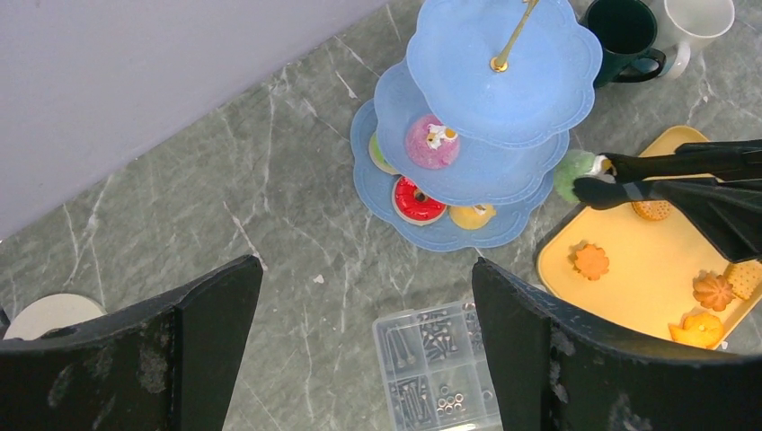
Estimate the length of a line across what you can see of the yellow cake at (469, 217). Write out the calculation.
Real size ≈ 5.4 cm
Endpoints: (450, 218), (494, 217)
Size in pixels = √((494 - 450)² + (218 - 217)²) = 44 px
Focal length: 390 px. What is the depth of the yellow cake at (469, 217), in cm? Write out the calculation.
Depth = focal length × real size / size in pixels = 390 × 5.4 / 44 = 47.9 cm
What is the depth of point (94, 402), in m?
0.06
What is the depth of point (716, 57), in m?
0.56
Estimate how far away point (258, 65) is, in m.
0.51
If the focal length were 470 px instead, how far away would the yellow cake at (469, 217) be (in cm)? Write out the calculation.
Depth = focal length × real size / size in pixels = 470 × 5.4 / 44 = 57.7 cm
